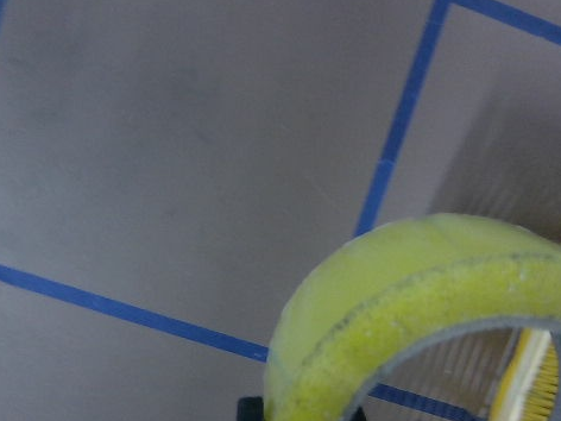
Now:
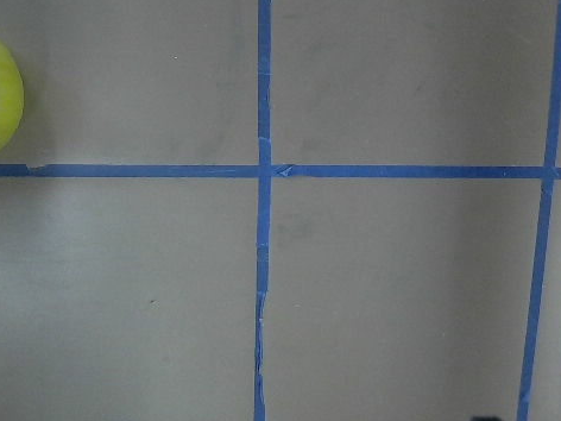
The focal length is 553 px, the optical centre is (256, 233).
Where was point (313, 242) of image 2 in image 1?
out of view
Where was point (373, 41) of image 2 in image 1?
[125, 132]
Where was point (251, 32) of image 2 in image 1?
out of view
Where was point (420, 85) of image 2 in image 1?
[174, 207]
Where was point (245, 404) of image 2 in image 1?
out of view
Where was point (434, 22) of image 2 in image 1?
[212, 133]
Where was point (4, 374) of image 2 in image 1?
out of view
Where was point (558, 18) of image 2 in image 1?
[376, 180]
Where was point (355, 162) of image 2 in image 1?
[64, 280]
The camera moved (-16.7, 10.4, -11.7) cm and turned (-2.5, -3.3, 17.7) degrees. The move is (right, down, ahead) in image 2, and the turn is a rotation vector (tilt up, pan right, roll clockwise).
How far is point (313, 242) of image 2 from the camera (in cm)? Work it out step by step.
Match in image 1: out of view, so can't triangulate
Estimated depth ≈ 46.8 cm
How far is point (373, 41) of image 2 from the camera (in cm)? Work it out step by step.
Match in image 1: (125, 132)
Lens distortion: small
Without the rotation = (125, 132) rotated by (2.5, 3.3, -17.7) degrees = (129, 148)
Disparity in x = 129 - 373 = -244 px
Pixels from centre = 129 - 256 = -127 px
Depth = (focal length × move right - pixels from centre × move ahead) / disparity = (553 × (-16.7) - (-127) × (-11.7)) / (-244) = (-9235.1 - 1485.9) / (-244) = -10721 / (-244) = 43.9 cm
